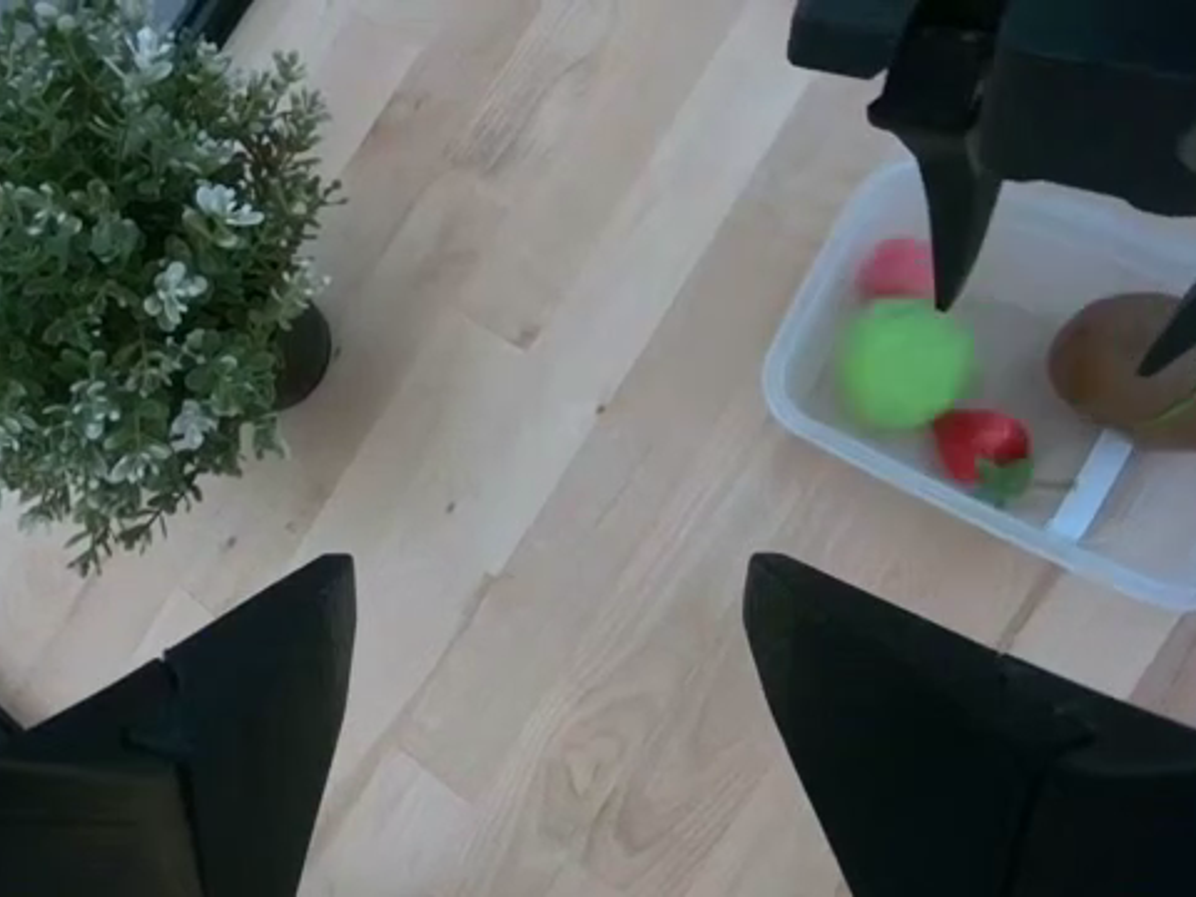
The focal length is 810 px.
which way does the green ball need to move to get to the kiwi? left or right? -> right
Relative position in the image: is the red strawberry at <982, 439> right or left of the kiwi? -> left
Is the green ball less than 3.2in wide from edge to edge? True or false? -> true
